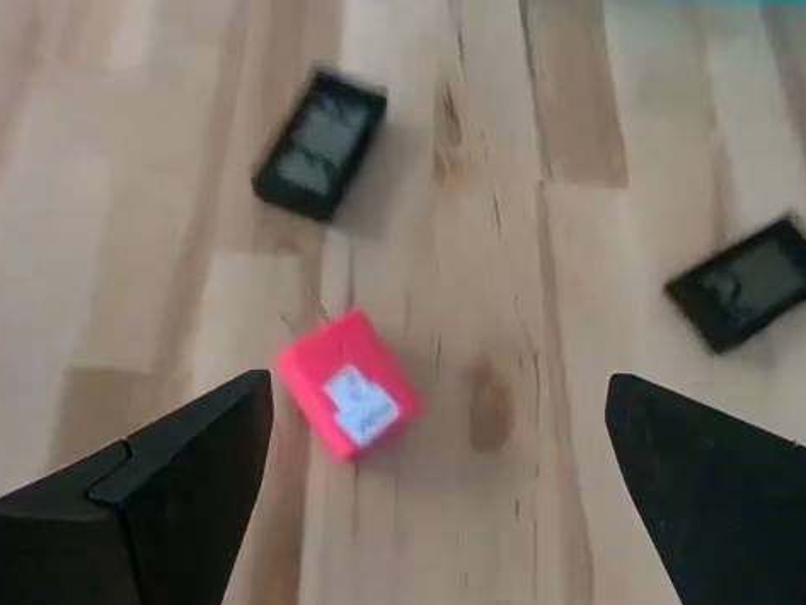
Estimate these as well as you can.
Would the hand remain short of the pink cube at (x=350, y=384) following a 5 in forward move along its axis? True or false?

false

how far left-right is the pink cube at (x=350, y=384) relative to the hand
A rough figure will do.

0.02 m left

